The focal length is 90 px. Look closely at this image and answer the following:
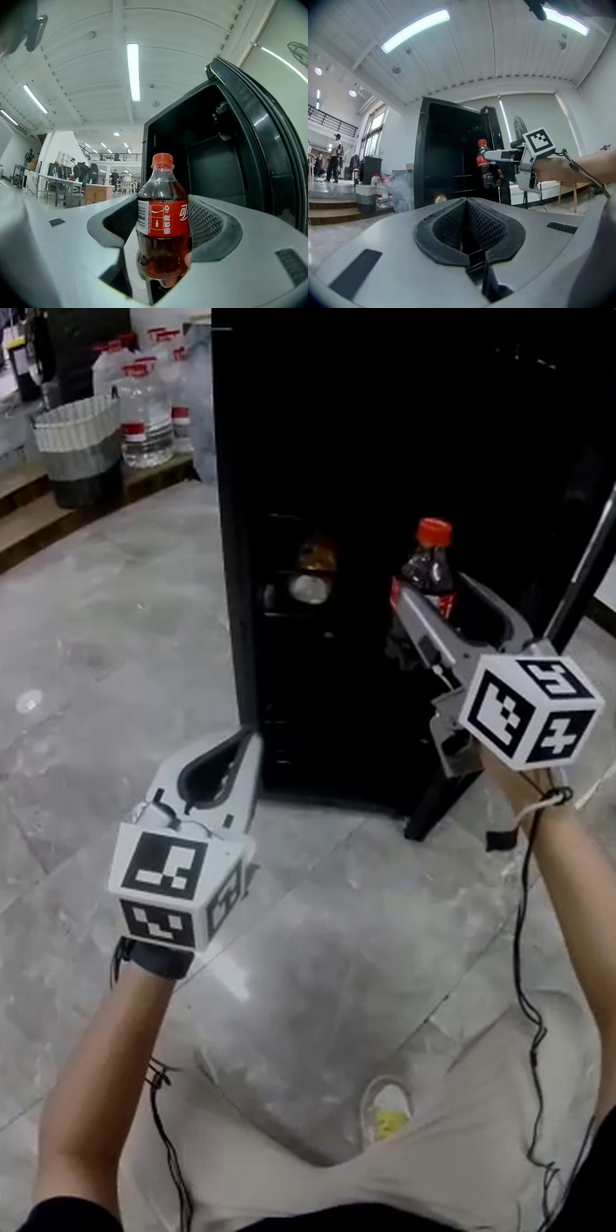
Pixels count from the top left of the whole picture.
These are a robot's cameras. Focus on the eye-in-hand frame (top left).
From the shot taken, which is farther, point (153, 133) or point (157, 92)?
point (157, 92)

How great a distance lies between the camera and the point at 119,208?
7.6cm

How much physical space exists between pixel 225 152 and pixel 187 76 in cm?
218.9

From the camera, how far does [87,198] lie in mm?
1849

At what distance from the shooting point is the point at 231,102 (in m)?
0.148

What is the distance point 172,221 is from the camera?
8.7 cm

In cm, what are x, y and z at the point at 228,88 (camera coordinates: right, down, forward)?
(15.7, -14.4, 13.0)

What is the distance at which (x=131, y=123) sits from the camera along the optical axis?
3118 mm

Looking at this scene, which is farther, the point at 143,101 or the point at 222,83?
the point at 143,101

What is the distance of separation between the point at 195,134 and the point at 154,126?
0.732 ft

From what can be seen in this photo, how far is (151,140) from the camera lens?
15.73 inches

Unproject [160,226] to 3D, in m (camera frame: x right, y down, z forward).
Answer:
(0.006, 0.082, 0.086)

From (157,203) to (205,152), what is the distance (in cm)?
48.5

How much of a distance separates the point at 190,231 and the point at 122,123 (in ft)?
11.231

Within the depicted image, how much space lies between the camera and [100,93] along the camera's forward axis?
6.560ft

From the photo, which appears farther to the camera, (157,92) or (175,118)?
(157,92)

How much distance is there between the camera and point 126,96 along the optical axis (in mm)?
2071
